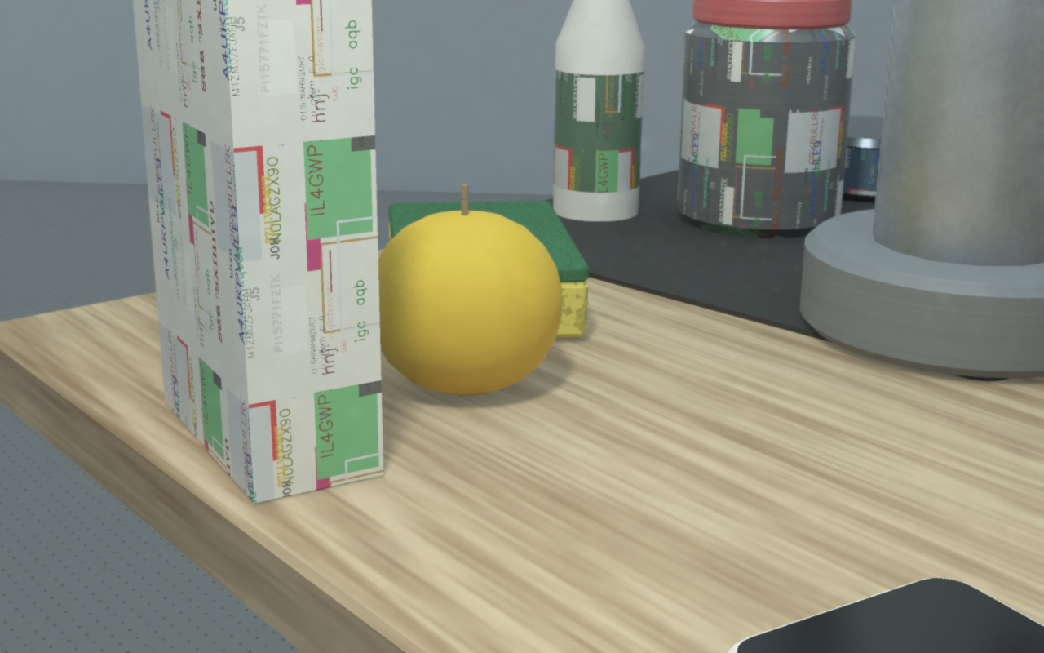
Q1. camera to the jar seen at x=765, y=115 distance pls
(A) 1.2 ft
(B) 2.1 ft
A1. B

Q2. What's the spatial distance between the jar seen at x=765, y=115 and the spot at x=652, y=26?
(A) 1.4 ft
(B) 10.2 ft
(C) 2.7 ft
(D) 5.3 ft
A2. B

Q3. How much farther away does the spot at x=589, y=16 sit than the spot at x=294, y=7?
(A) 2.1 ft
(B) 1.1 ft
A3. B

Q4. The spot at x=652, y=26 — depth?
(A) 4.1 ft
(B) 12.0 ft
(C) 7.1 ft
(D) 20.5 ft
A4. B

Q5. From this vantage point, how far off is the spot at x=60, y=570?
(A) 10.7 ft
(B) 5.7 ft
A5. B

